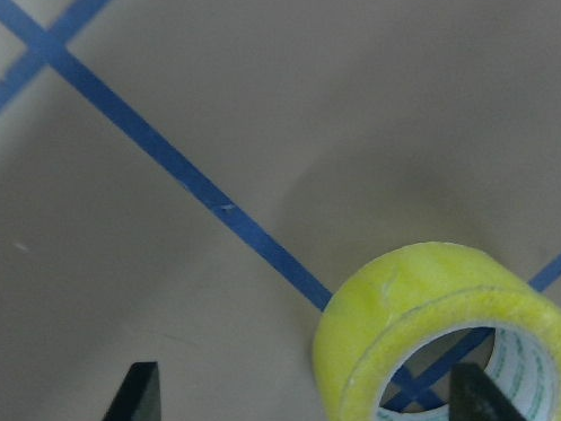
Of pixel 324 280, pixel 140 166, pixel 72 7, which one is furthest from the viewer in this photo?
pixel 324 280

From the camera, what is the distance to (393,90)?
0.227 m

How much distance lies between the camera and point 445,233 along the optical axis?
0.251 meters

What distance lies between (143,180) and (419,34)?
0.133m

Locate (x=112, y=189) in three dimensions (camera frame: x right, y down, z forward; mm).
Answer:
(-72, -9, 222)

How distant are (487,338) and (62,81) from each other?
0.233m

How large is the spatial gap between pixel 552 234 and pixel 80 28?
23.4cm

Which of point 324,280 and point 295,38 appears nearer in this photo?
point 295,38

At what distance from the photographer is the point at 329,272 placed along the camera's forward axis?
0.248m

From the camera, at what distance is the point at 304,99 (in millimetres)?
223

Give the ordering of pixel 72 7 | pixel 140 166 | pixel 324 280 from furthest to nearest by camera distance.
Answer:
pixel 324 280 > pixel 140 166 > pixel 72 7

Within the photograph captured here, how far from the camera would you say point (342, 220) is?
0.793 feet

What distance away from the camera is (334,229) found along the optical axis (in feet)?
0.795

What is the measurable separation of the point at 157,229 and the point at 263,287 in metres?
0.056

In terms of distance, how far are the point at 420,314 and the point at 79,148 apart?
0.154 meters

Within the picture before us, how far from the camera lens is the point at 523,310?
213 mm

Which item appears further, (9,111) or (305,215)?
(305,215)

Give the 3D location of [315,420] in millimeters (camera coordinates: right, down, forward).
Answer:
(18, 107, 272)

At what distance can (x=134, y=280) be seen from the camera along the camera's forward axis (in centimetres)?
23.6

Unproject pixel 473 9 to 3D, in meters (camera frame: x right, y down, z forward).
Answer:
(0.082, -0.085, 0.222)

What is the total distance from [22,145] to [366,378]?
169mm

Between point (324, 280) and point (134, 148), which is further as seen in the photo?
point (324, 280)

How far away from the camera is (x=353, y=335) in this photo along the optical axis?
8.62 inches
